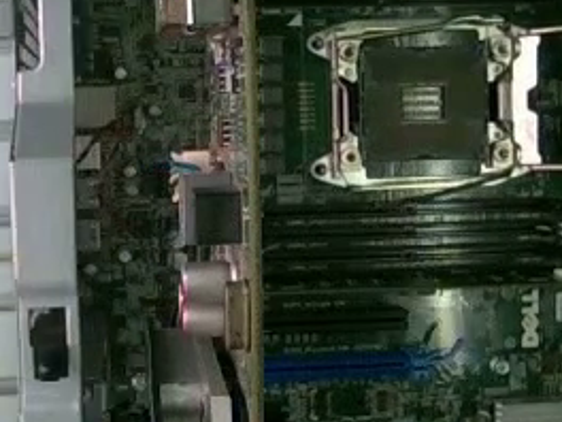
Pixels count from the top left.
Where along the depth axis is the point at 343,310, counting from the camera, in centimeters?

39 cm

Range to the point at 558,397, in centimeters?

41 cm

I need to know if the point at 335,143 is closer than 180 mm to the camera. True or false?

false

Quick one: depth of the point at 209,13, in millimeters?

124 mm

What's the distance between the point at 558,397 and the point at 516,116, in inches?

5 in

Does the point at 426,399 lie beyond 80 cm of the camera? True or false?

false

